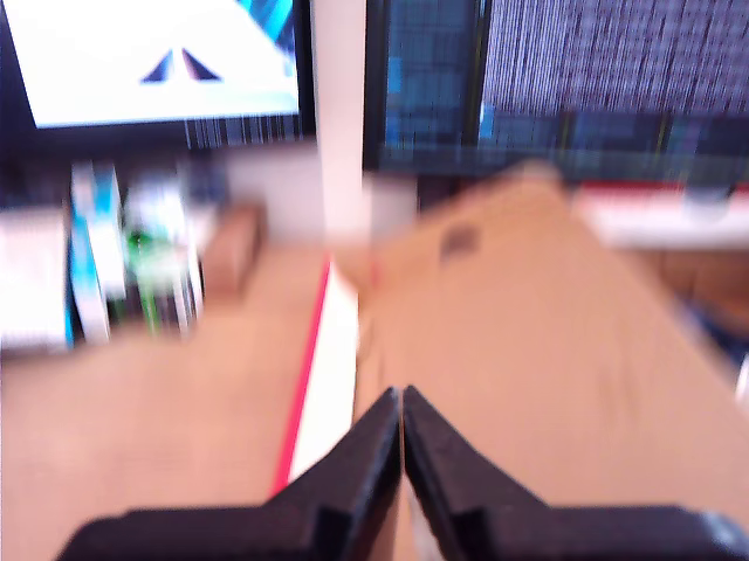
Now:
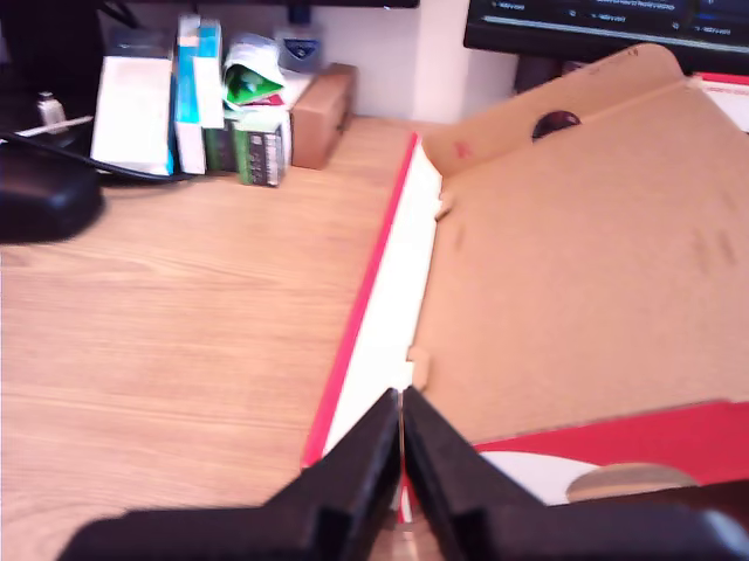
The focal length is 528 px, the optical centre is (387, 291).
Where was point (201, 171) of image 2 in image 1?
[105, 334]
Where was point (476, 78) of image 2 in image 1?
[381, 198]
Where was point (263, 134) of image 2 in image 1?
[170, 289]
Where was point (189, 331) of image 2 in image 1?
hidden
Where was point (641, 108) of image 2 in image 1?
[533, 228]
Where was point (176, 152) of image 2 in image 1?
[76, 318]
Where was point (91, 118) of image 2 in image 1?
out of view
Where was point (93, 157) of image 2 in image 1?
out of view
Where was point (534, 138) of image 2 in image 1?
[442, 262]
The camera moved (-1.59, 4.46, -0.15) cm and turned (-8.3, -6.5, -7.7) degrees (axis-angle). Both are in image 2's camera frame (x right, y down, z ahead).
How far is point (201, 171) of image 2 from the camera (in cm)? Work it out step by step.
In image 1: (105, 334)
Lens distortion: small
Corrected for the turn = (105, 334) rotated by (8.3, 6.5, 7.7) degrees = (179, 225)
Shift in y = 225 - 171 = 54 px
Pixels from centre = 225 - 291 = -66 px
Depth = (focal length · move down - pixels from centre · move ahead) / shift = (528 · 4.46 - (-66) · (-0.15)) / 54 = (2354.88 - 9.9) / 54 = 2344.98 / 54 = 43.4 cm
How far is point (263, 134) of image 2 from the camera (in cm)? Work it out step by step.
In image 1: (170, 289)
Lens distortion: small
Corrected for the turn = (170, 289) rotated by (8.3, 6.5, 7.7) degrees = (242, 189)
Shift in y = 189 - 134 = 55 px
Pixels from centre = 189 - 291 = -102 px
Depth = (focal length · move down - pixels from centre · move ahead) / shift = (528 · 4.46 - (-102) · (-0.15)) / 55 = (2354.88 - 15.3) / 55 = 2339.58 / 55 = 42.5 cm
